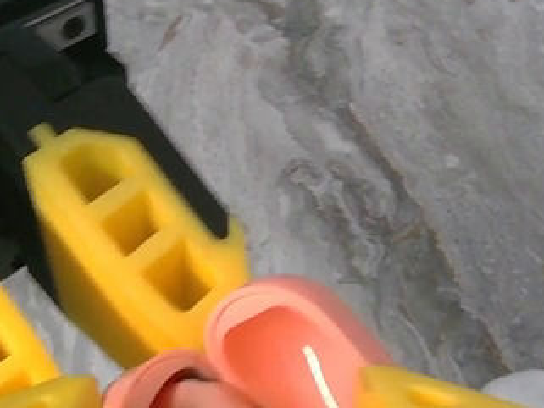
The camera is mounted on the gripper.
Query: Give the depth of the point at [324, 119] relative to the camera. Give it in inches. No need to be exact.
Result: roughly 19 inches
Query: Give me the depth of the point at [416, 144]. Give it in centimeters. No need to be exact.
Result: roughly 47 centimeters
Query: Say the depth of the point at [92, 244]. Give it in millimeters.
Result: roughly 113 millimeters
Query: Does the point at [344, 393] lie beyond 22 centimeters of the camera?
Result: no
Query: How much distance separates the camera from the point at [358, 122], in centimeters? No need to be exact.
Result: roughly 48 centimeters
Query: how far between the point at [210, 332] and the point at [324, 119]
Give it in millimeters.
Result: roughly 400 millimeters
